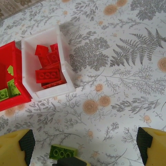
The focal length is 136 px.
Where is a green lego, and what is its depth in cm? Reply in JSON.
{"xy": [62, 151], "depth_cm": 32.0}
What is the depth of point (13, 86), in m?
0.430
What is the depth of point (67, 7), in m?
0.476
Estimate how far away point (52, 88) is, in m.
0.348
